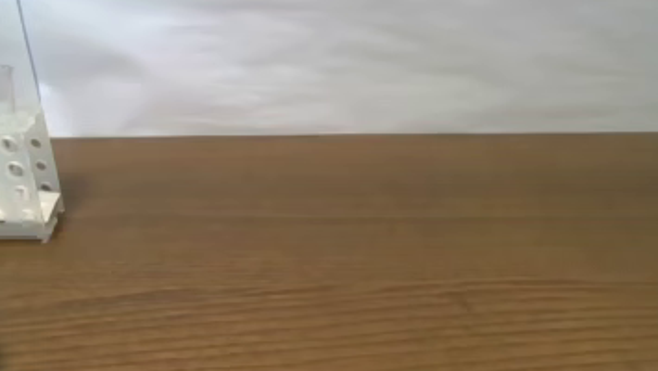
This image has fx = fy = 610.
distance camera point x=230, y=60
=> The camera is 59.4 cm from point x=230, y=60.
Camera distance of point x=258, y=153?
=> 59.1 cm or so.
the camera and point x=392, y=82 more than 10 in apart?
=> Yes
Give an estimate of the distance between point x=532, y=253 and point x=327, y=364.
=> 19.8 cm
